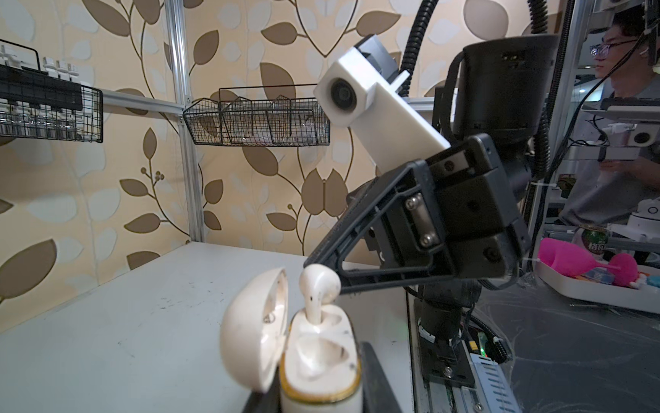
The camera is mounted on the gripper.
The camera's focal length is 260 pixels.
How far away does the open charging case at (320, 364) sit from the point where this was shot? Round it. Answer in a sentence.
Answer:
The estimated depth of the open charging case at (320, 364) from the camera is 0.07m.
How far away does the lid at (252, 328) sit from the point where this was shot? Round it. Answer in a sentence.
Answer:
The estimated depth of the lid at (252, 328) from the camera is 0.06m.
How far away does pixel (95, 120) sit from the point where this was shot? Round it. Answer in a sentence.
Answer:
The estimated depth of pixel (95, 120) from the camera is 0.45m.
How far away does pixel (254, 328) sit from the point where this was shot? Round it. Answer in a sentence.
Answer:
The estimated depth of pixel (254, 328) from the camera is 0.06m.
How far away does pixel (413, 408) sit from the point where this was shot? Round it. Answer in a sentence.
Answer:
The estimated depth of pixel (413, 408) from the camera is 0.33m.
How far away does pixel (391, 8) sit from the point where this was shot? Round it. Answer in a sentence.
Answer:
The estimated depth of pixel (391, 8) from the camera is 0.65m.
